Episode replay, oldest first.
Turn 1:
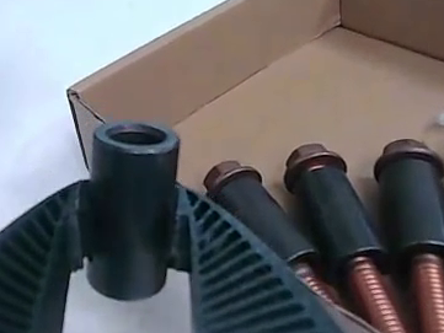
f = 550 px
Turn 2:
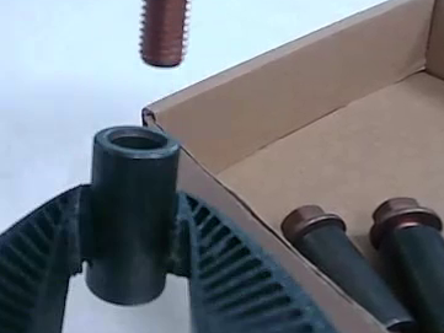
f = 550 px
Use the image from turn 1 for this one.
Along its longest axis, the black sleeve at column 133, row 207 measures 40 millimetres.
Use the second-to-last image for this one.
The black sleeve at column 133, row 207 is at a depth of 118 millimetres.
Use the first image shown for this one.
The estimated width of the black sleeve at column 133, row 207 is 18 millimetres.
